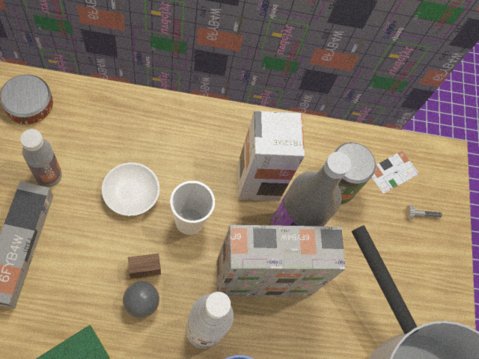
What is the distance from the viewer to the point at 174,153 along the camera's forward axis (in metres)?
1.009

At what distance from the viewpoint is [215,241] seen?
95.8cm

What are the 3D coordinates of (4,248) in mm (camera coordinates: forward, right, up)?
(868, -361, -106)

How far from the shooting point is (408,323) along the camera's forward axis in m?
0.828

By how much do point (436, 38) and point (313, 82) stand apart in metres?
0.305

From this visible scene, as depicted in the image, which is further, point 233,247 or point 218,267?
point 218,267

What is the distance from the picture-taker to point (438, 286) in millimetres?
979

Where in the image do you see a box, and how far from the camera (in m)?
(270, 155), 0.820 m

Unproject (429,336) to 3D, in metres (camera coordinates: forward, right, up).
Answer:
(0.937, 0.315, -0.261)

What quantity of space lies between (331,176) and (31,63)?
0.999 metres

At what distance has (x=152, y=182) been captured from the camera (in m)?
0.970

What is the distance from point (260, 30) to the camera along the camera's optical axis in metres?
1.196

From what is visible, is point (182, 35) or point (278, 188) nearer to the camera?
point (278, 188)

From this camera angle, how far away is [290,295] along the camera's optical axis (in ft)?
3.052

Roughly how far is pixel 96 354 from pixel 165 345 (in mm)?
106

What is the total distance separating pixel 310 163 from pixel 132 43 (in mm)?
535

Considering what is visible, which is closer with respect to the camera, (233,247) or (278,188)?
(233,247)

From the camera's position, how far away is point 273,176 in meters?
0.893
